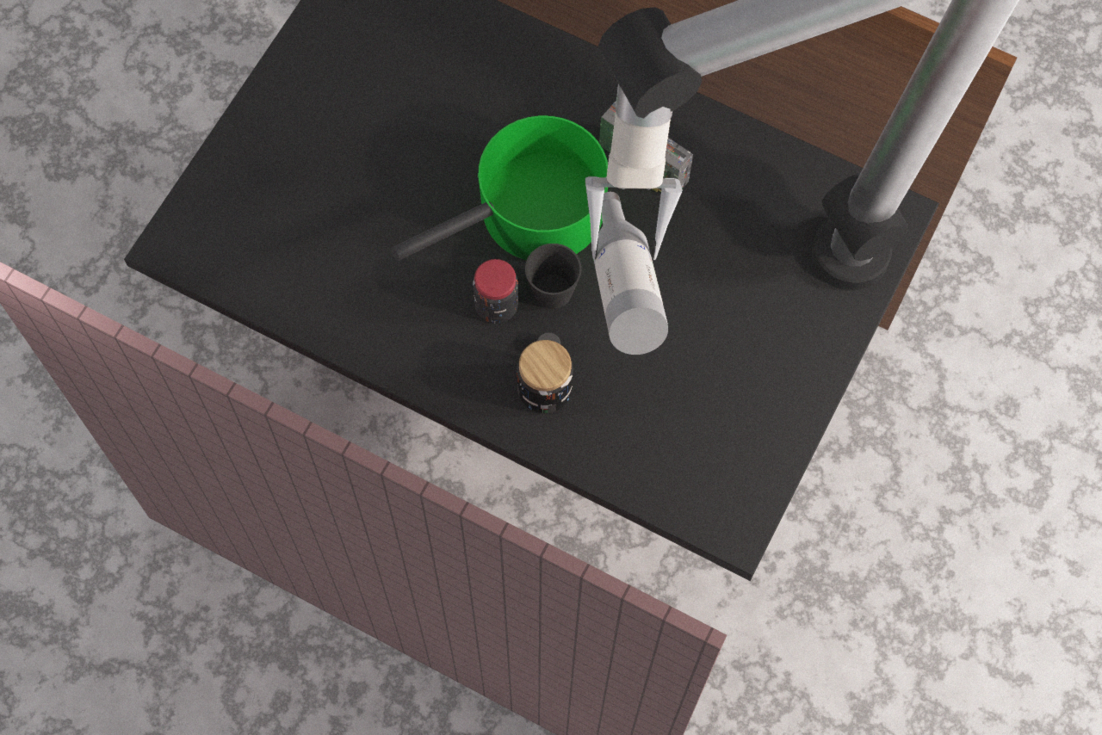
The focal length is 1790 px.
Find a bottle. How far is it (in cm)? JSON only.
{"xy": [628, 283], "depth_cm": 230.1}
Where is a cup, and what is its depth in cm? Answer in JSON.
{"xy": [553, 274], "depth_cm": 279.4}
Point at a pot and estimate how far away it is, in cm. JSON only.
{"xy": [529, 188], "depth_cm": 284.9}
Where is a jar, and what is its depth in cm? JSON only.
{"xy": [545, 376], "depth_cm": 262.4}
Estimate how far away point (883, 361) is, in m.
3.617
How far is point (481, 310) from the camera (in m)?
2.734
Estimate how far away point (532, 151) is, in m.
2.862
